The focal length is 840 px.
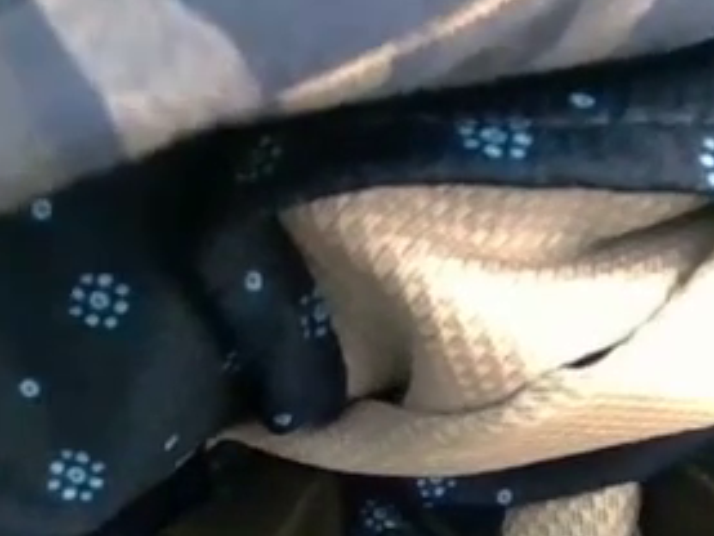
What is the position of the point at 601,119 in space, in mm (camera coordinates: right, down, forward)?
(21, -13, 72)

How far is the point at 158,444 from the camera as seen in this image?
8.1 centimetres

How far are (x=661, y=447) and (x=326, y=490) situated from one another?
3.4 centimetres

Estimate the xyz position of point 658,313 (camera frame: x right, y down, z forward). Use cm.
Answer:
(2.8, 0.4, 7.5)

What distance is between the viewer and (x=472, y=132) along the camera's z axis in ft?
0.233

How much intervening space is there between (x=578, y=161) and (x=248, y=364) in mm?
37

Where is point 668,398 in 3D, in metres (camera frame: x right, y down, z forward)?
(0.028, 0.012, 0.073)

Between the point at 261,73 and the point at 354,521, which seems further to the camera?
the point at 354,521

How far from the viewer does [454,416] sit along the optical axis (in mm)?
77

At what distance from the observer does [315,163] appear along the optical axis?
0.243ft

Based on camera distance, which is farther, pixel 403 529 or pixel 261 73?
pixel 403 529

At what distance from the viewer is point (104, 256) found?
0.081 m

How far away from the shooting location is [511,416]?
0.244 feet

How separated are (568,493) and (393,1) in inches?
1.96

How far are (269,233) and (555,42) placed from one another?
30mm

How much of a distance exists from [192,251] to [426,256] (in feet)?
0.076

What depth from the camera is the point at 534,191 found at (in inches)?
2.90

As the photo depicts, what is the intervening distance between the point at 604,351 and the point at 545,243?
1.1cm

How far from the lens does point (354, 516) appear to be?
9.3 cm

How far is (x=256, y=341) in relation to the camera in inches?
3.21
